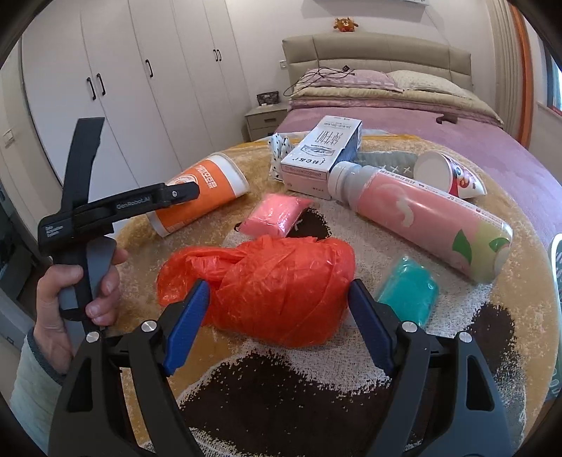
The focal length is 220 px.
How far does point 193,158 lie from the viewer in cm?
130.5

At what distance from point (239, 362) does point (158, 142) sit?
1225 mm

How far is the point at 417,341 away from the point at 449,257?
0.097m

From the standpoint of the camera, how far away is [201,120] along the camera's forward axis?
4.369 feet

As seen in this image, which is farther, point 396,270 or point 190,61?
point 190,61

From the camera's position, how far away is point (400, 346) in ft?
0.212

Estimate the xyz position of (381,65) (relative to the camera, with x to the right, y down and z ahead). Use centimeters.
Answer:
(86.4, -139.3, 130.9)

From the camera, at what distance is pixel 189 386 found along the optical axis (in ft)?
0.380

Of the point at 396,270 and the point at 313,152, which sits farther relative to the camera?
the point at 313,152

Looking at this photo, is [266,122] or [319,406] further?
[266,122]

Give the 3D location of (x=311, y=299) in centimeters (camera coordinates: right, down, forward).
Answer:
(1.5, 3.6, 10.5)

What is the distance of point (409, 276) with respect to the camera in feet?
0.388

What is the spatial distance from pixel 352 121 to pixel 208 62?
168.3cm

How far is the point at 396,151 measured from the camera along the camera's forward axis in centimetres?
25.8

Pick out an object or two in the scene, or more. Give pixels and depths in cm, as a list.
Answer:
- teal packet (409, 290): 11.2 cm
- red-white cup (450, 172): 15.3 cm
- pink bottle (422, 214): 13.3 cm
- crumpled orange plastic bag (274, 284): 10.5 cm
- white-blue carton (323, 151): 22.1 cm
- pink packet (278, 214): 18.8 cm

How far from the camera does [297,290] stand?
10.4cm

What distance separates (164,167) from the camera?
41.89 inches

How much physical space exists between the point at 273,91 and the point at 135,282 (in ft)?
7.445
